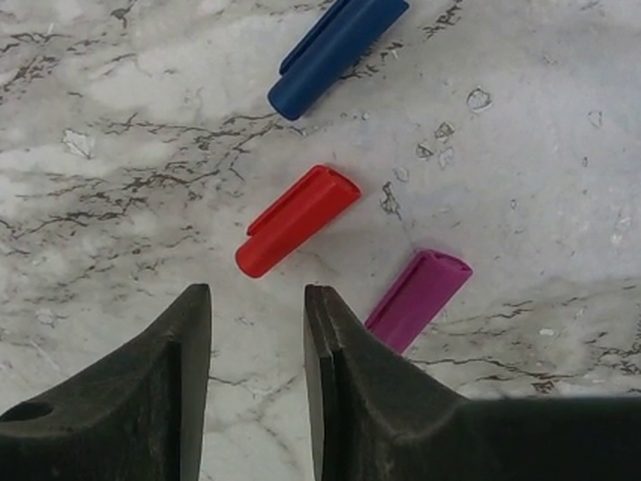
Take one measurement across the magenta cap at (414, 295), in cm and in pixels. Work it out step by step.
Physical span ~ 1.4 cm
Opposite edges: (396, 280), (437, 313)
Apparent span = sqrt((437 - 396)**2 + (313 - 280)**2) = 53 px
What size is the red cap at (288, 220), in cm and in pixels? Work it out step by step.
Physical span ~ 4.1 cm
Opposite edges: (237, 262), (343, 176)
Apparent span = sqrt((343 - 237)**2 + (262 - 176)**2) = 136 px
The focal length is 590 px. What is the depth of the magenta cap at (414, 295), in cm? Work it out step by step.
Distance from the camera = focal length * physical span / apparent span = 590 * 1.4 / 53 = 15.6 cm
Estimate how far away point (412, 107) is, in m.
0.16
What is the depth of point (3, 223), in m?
0.20
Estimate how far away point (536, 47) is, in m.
0.14
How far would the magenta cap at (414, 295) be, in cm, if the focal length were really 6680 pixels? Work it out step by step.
Distance from the camera = focal length * physical span / apparent span = 6680 * 1.4 / 53 = 176.5 cm
